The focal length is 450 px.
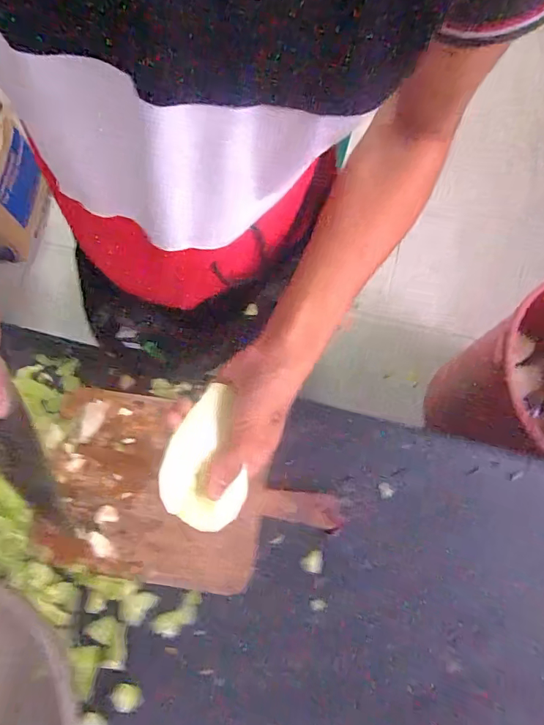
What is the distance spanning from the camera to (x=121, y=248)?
0.439m

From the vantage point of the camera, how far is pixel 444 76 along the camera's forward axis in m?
0.335

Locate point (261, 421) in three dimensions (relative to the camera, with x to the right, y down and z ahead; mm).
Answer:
(-10, 46, 351)

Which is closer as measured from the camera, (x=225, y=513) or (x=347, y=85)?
(x=347, y=85)

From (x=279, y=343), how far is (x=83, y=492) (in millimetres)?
368

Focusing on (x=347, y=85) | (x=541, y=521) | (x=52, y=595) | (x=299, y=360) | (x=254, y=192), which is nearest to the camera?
(x=347, y=85)

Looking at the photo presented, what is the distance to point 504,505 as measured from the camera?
2.151ft

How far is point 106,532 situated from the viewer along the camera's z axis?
0.563 meters

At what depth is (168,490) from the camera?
0.332m

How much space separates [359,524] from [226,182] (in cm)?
49.6

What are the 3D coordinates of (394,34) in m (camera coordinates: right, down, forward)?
(0.066, -0.180, 0.255)

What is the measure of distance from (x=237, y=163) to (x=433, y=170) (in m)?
0.178

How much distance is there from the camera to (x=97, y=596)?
563 millimetres

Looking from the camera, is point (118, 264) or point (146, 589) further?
point (146, 589)

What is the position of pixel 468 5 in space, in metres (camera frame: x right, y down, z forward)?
(0.102, -0.188, 0.248)

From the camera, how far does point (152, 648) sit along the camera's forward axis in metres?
0.571

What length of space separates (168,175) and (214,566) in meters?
0.474

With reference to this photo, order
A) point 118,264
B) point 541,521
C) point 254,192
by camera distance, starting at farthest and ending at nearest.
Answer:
1. point 541,521
2. point 118,264
3. point 254,192

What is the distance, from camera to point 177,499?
1.092ft

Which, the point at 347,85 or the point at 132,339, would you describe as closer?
the point at 347,85

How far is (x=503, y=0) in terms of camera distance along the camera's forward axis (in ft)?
0.809

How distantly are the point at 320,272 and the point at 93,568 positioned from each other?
0.467 m

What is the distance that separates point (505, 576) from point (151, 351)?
1.927ft
